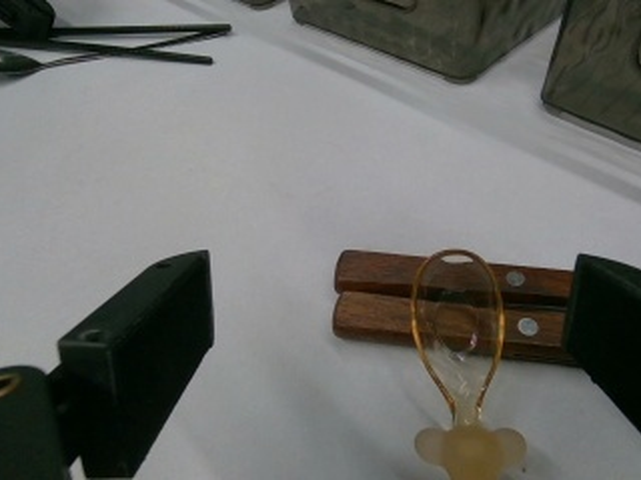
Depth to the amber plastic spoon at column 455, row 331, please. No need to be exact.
13 cm
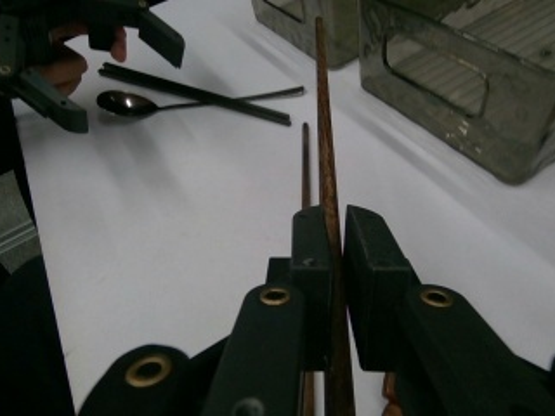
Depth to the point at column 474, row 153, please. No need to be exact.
23 cm
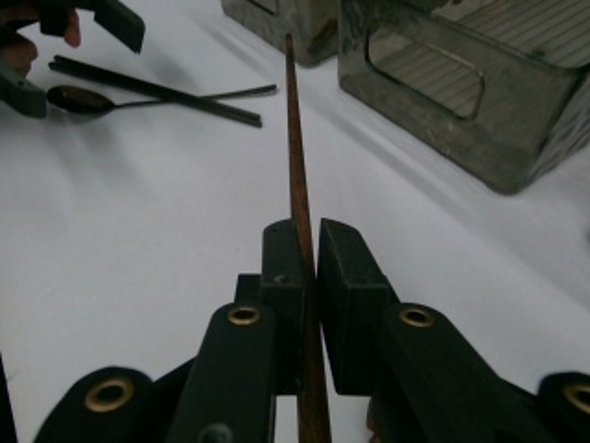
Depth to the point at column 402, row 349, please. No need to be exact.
6 cm
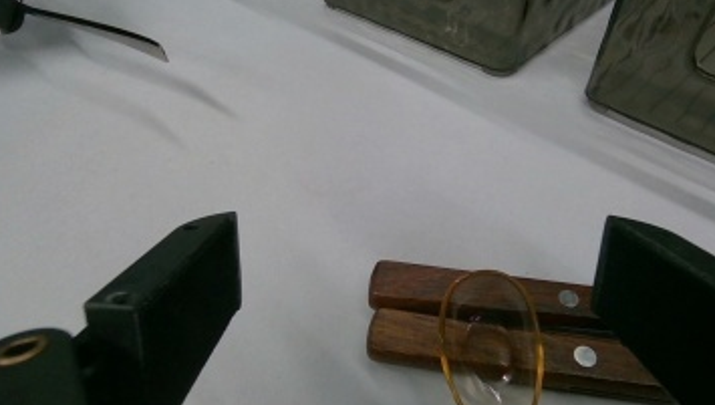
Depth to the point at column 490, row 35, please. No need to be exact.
21 cm
